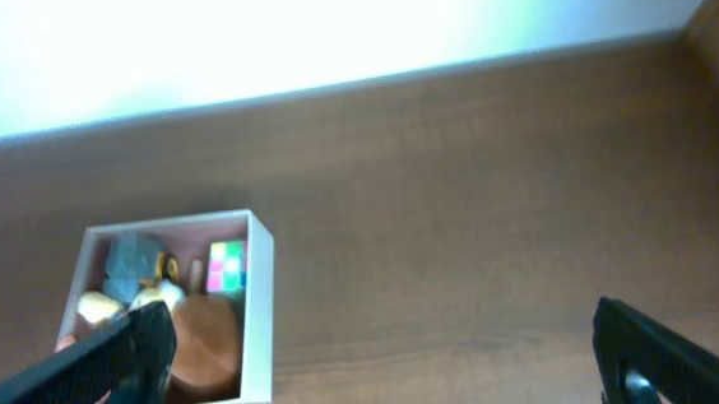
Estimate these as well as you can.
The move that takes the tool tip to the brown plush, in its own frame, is 0.16 meters left, 0.27 meters down and 0.21 meters forward.
